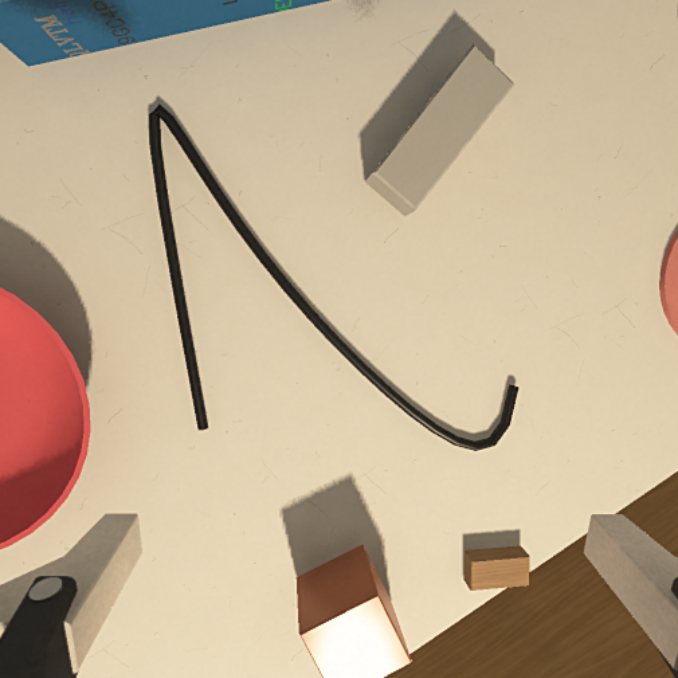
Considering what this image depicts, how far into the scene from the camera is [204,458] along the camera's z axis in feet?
0.82

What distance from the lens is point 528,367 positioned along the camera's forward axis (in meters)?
0.27

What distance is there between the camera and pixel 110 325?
23.5 centimetres

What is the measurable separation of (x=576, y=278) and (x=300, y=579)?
243mm

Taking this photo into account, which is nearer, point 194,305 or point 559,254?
point 194,305

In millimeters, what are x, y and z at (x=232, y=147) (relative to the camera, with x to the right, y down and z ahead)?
(-56, -102, 232)

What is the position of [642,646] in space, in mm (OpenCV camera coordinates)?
(324, 329, 481)

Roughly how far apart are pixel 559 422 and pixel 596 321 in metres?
0.07

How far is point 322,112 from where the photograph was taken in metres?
0.23

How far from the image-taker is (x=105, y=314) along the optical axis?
0.23 m

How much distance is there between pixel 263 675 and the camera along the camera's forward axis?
0.891 ft

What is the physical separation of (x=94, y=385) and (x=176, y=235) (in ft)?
0.31

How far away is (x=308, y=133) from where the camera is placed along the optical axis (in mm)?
236

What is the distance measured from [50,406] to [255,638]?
0.598 ft

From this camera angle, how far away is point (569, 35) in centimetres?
24.7

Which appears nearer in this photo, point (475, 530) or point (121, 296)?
point (121, 296)

